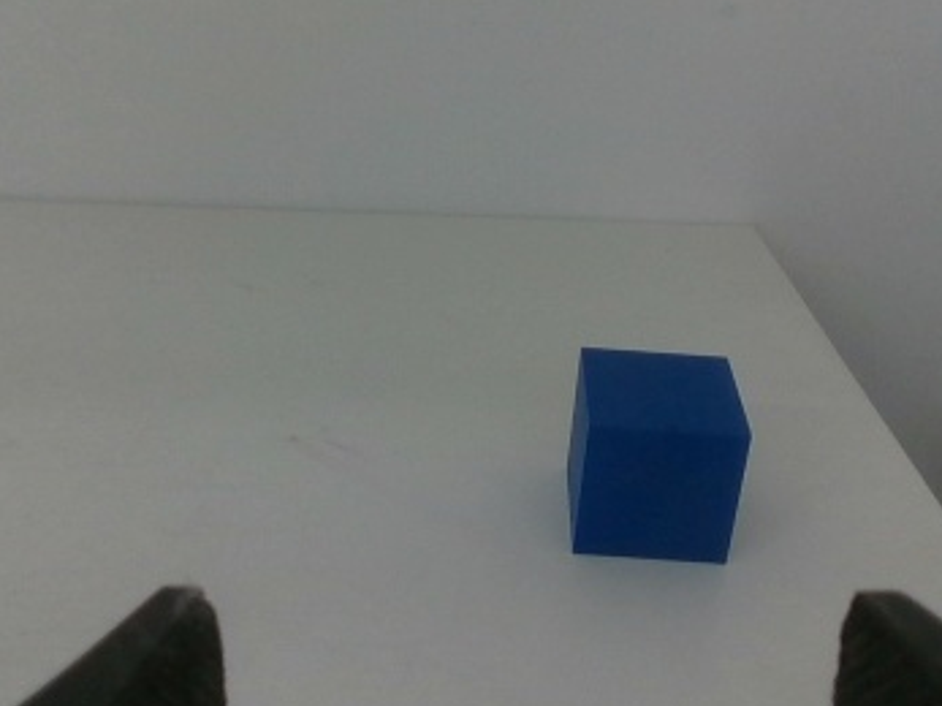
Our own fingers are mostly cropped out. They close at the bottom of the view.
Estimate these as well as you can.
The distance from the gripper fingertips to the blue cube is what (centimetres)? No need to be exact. 26 cm
